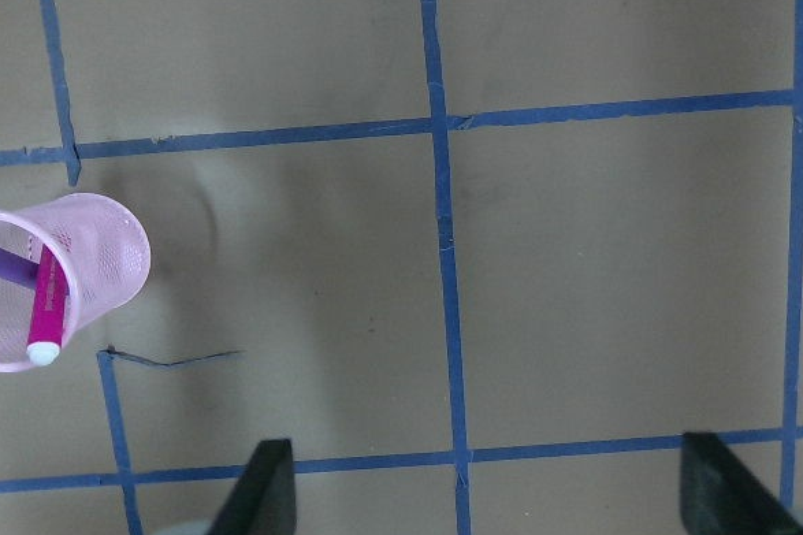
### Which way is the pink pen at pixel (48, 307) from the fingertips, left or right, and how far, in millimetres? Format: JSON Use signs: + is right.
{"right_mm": -227}

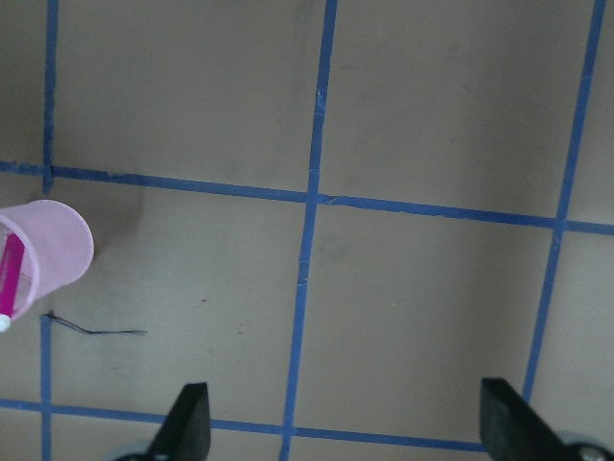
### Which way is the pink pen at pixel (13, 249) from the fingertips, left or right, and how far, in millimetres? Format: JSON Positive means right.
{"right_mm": -254}

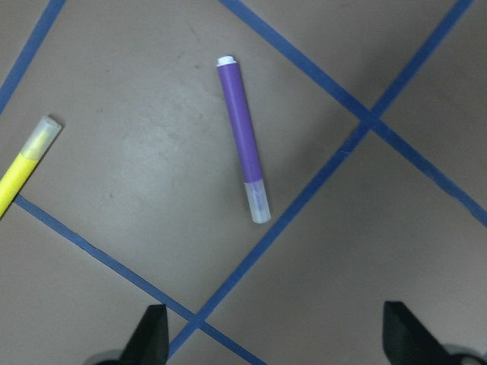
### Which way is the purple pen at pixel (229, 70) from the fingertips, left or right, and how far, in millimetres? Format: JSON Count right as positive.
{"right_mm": -25}

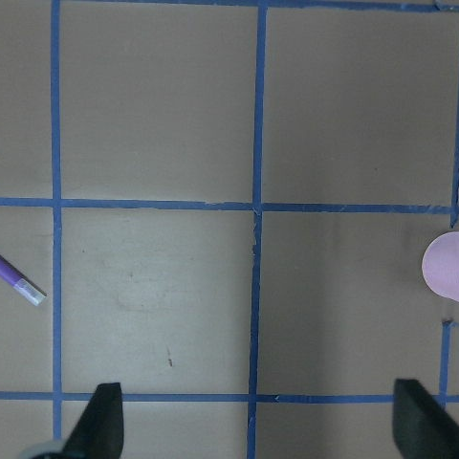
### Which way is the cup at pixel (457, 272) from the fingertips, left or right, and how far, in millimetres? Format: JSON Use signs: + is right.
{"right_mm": 230}

